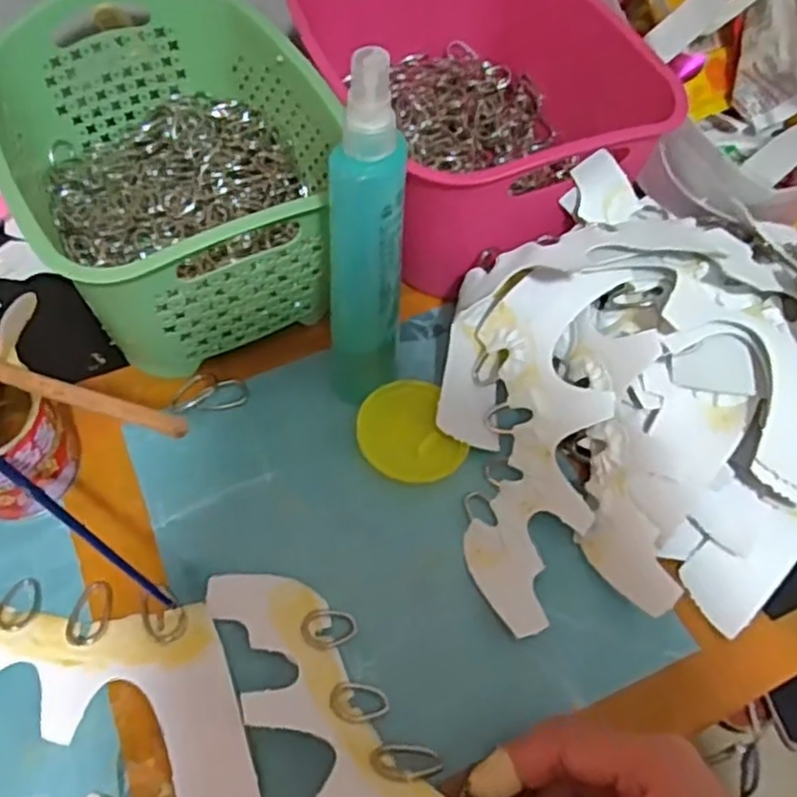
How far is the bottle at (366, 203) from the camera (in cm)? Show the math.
Endpoints: (373, 47), (355, 402)
Physical size: about 17.9 cm
Size in pixels = sqrt((373 - 355)^2 + (402 - 47)^2) = 355 px
Focal length: about 710 px
Depth = focal length * physical size / size in pixels = 710 * 17.9 / 355 = 35.8 cm
